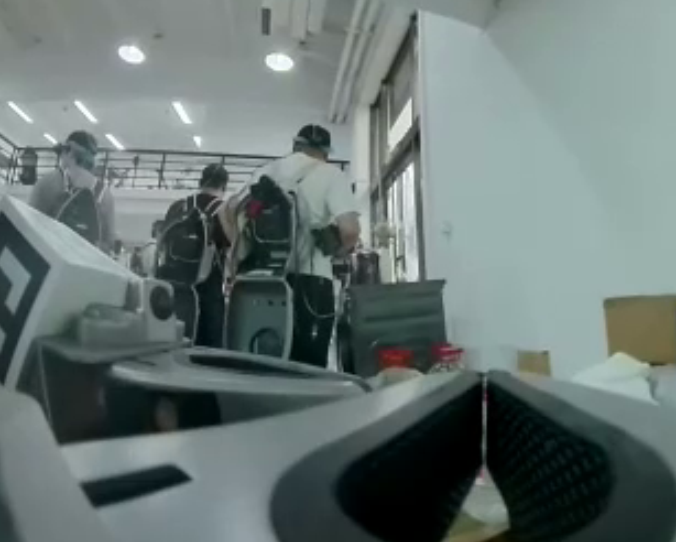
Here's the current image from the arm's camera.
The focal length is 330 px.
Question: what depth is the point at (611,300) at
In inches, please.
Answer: The z-distance from the camera to the point at (611,300) is 34 in.

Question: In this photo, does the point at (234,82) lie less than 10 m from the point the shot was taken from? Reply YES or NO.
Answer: YES.

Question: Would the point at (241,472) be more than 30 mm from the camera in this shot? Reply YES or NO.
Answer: YES.

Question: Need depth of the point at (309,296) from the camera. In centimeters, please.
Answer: Measured from the camera, the point at (309,296) is 150 cm away.

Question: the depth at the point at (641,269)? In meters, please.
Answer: The depth of the point at (641,269) is 0.73 m.

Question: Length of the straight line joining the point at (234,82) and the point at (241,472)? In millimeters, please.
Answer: Measured in 3D, the distance from the point at (234,82) to the point at (241,472) is 7230 mm.

